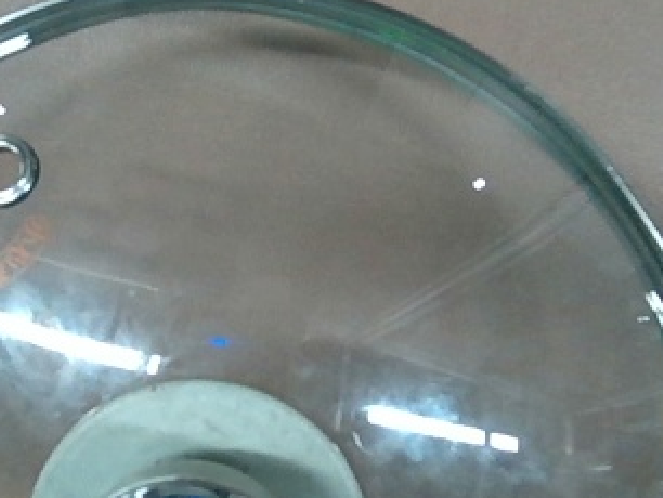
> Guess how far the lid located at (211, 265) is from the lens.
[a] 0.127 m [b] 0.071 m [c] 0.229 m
c
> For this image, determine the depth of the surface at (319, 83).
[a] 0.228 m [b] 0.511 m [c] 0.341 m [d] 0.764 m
a
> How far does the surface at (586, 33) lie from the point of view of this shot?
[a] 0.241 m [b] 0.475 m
a
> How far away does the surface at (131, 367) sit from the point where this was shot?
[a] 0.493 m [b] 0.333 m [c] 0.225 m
c
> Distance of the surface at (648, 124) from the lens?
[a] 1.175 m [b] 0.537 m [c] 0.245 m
c
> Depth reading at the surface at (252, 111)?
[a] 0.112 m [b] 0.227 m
b
